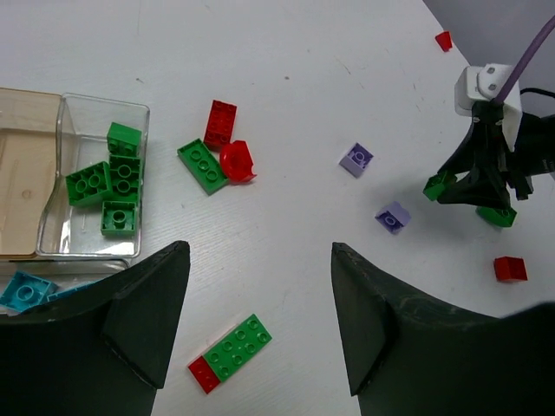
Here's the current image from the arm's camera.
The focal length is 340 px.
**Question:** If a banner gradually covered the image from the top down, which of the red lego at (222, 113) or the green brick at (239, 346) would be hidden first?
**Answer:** The red lego.

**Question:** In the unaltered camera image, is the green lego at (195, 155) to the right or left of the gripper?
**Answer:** Left.

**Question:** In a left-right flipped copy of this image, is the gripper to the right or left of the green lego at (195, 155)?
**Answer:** Left.

